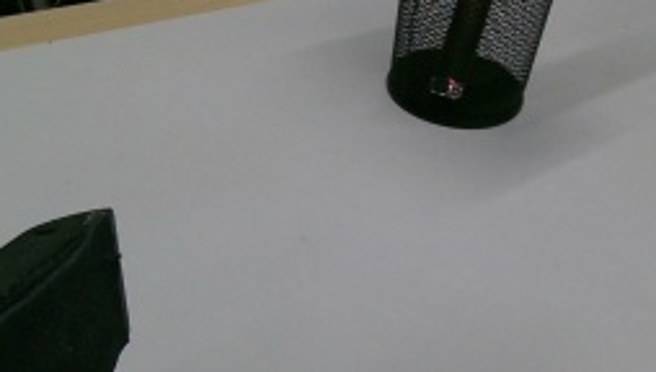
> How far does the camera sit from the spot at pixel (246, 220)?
About 9.9 in.
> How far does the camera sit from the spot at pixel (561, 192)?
About 10.9 in.
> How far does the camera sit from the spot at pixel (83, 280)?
About 3.1 in.
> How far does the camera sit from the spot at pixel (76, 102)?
About 12.6 in.
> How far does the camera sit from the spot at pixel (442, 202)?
About 10.6 in.
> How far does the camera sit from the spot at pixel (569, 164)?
About 11.7 in.
